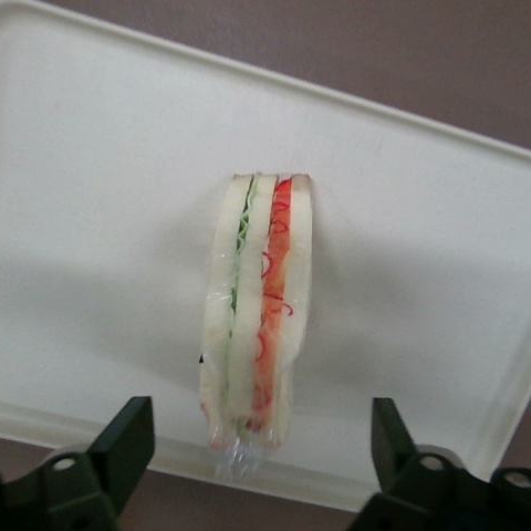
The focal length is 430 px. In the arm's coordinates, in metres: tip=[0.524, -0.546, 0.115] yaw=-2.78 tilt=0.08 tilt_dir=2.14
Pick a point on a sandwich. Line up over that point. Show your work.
Sandwich: at (256, 316)
Where the gripper would land: (269, 369)
Gap right in the image: about -0.005 m
Gap up in the image: about 0.024 m
Image right, in the arm's axes = (cos(yaw), sin(yaw)) = (cos(-2.78), sin(-2.78)) = (-0.935, -0.354)
Image up, in the arm's axes = (-sin(yaw), cos(yaw)) = (0.354, -0.935)
Move = gap right * image right + gap up * image up = -0.005 * (-0.935, -0.354) + 0.024 * (0.354, -0.935) = (0.013, -0.021) m
Target = tip + move = (0.524, -0.546) + (0.013, -0.021) = (0.537, -0.567) m
Length of the move = sqrt(0.013^2 + (-0.021)^2) = 0.025 m
Lined up before the move (within 0.02 m)? 0.025 >= 0.02, so no
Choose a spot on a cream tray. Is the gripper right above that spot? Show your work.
Cream tray: at (74, 198)
Where the gripper would land: (269, 369)
Gap right in the image: about -0.116 m
Gap up in the image: about 0.073 m
Image right, in the arm's axes = (cos(yaw), sin(yaw)) = (cos(-2.78), sin(-2.78)) = (-0.935, -0.354)
Image up, in the arm's axes = (-sin(yaw), cos(yaw)) = (0.354, -0.935)
Move = gap right * image right + gap up * image up = -0.116 * (-0.935, -0.354) + 0.073 * (0.354, -0.935) = (0.134, -0.027) m
Target = tip + move = (0.524, -0.546) + (0.134, -0.027) = (0.658, -0.573) m
Length of the move = sqrt(0.134^2 + (-0.027)^2) = 0.137 m
Lined up (within 0.02 m)? 0.137 >= 0.02, so no
